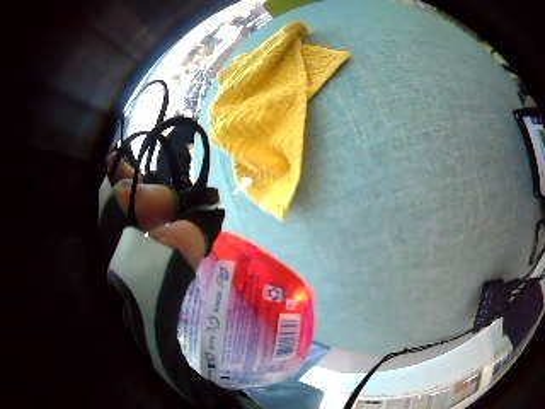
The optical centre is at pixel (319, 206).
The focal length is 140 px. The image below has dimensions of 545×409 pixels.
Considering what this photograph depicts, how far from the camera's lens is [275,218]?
0.17m

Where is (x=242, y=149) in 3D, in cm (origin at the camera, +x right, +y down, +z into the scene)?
(-8.0, -6.0, 12.4)

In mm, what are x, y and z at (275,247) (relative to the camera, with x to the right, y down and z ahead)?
(-64, 60, 188)

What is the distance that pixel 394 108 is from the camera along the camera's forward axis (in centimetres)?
9.3

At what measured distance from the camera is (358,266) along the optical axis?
144mm

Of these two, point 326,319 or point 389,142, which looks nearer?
point 389,142

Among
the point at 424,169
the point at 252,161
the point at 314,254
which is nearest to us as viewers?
the point at 424,169

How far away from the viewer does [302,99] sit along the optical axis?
11.0cm

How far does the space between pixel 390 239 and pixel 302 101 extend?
161mm

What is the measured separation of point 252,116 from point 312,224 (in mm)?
134

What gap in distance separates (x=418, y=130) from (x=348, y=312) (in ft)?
0.80

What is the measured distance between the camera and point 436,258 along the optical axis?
10.6cm

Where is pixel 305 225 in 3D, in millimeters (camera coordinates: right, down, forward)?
(-16, 22, 158)

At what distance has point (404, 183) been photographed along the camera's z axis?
0.351 feet

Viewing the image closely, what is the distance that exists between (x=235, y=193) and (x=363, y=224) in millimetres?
192

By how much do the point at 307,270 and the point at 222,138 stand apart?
0.622 feet

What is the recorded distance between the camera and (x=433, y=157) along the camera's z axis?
90mm

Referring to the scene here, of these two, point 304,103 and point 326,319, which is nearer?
point 304,103

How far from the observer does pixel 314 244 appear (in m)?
0.16

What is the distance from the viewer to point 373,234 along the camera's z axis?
0.424 feet

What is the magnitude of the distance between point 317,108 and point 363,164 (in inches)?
2.95

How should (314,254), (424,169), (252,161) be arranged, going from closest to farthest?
1. (424,169)
2. (252,161)
3. (314,254)

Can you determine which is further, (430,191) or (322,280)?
(322,280)
